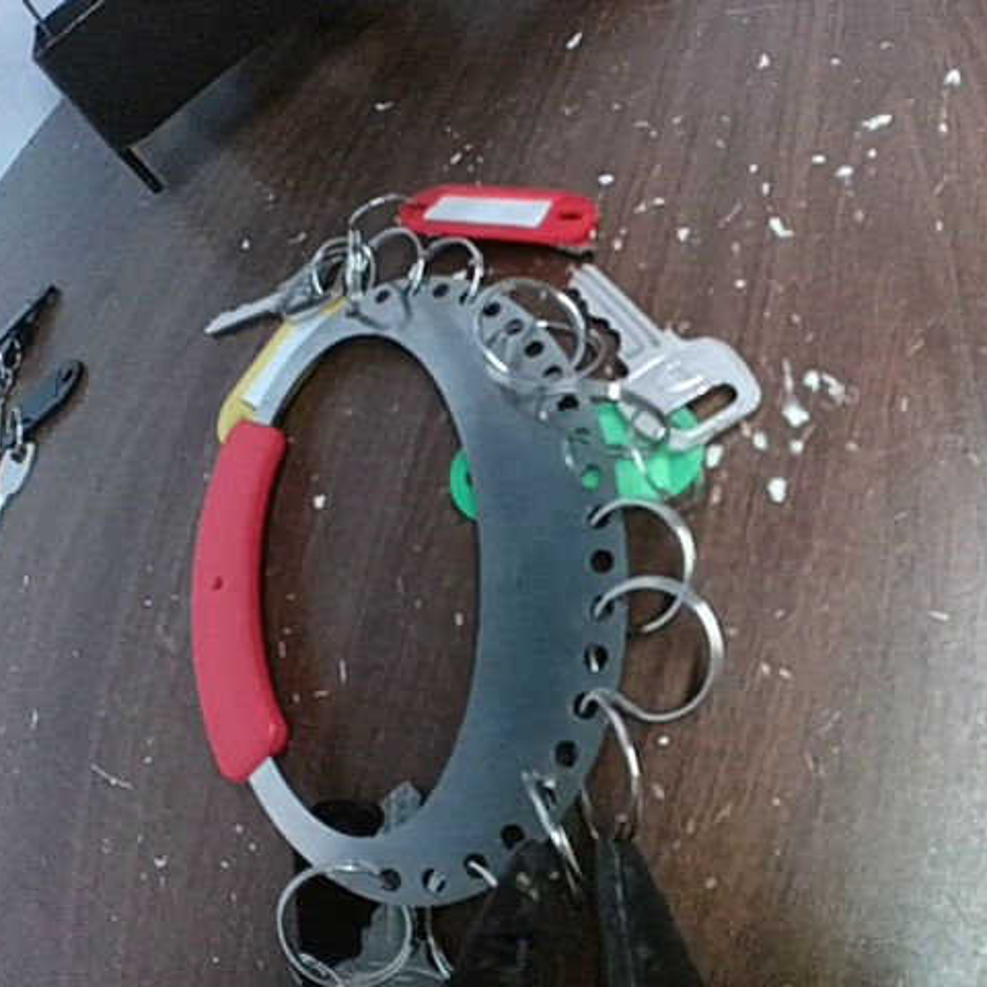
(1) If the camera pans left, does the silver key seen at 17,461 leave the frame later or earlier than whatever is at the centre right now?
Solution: later
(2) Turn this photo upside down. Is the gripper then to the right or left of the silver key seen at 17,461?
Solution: left
